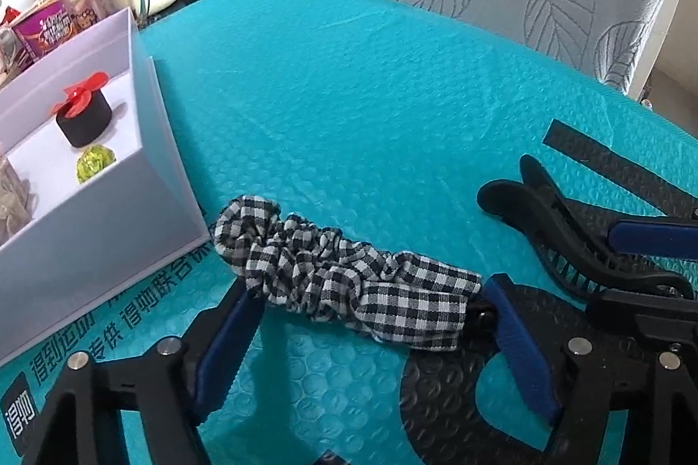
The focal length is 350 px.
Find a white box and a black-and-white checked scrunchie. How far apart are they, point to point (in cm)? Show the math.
White box: pixel (91, 219), depth: about 9.4 cm
Black-and-white checked scrunchie: pixel (339, 280), depth: about 9.9 cm
Difference in the image plane: about 9.3 cm
Depth difference = 9.9 - 9.4 = 0.5 cm
Total distance = sqrt(difference in the image plane^2 + depth difference^2) = sqrt(9.3^2 + 0.5^2) = 9.3 cm
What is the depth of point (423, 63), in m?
0.215
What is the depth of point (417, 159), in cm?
16.6
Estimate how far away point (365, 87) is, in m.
0.202
